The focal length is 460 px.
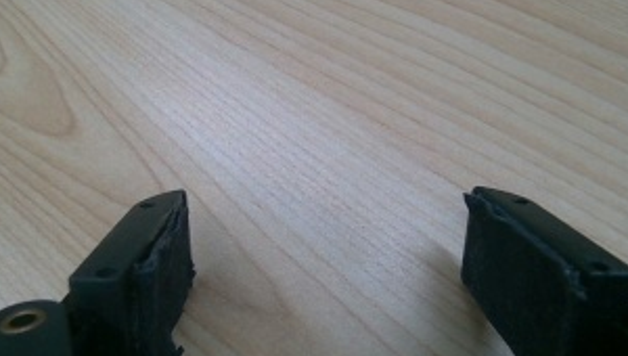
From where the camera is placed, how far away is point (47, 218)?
0.115 meters

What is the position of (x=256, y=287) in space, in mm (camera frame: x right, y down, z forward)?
(-14, 26, 108)

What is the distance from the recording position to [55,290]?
0.346 ft

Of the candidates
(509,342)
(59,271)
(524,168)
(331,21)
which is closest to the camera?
(509,342)

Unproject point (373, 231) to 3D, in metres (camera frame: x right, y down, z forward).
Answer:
(0.015, 0.014, 0.118)

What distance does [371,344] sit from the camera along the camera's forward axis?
0.103 m

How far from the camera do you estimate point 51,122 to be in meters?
0.131

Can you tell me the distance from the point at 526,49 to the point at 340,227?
0.091 metres

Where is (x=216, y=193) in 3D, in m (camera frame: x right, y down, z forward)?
(-0.026, 0.004, 0.121)

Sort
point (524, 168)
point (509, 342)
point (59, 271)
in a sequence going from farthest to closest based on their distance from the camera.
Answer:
point (524, 168)
point (59, 271)
point (509, 342)

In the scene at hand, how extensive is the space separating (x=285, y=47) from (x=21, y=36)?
8.9 cm

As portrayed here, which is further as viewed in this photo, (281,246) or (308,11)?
(308,11)

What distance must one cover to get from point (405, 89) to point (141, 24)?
0.300 feet

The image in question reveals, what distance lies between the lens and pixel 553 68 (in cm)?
14.9

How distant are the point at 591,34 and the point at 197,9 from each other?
134 mm

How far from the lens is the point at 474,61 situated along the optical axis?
0.492 feet

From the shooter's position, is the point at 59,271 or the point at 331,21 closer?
the point at 59,271

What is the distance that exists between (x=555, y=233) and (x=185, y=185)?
88 mm

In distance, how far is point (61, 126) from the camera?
0.428 feet

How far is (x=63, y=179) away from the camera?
12.1 centimetres

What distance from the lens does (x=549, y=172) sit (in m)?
0.129

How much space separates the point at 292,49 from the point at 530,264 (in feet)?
0.342

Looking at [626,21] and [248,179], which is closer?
[248,179]
